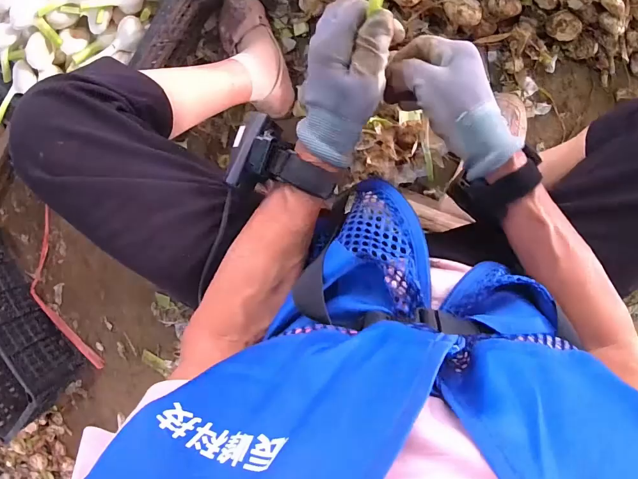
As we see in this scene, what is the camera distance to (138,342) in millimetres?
781

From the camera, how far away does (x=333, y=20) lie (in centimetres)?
27.2

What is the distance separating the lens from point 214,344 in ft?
1.002

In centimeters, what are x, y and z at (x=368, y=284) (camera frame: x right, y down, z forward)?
(3.7, 3.5, 30.3)

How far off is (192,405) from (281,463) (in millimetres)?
82

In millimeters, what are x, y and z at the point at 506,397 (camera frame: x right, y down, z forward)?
(81, 74, 155)

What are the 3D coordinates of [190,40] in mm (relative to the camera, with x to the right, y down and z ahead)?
(-246, -349, 628)

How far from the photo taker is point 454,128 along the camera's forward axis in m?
0.270

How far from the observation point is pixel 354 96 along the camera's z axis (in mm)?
274

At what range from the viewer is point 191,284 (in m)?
0.363

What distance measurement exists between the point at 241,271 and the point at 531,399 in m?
0.232

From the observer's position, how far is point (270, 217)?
0.321 meters

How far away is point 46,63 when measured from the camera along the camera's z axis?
0.448 m

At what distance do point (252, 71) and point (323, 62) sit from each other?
0.976 feet

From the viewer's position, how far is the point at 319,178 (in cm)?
30.4
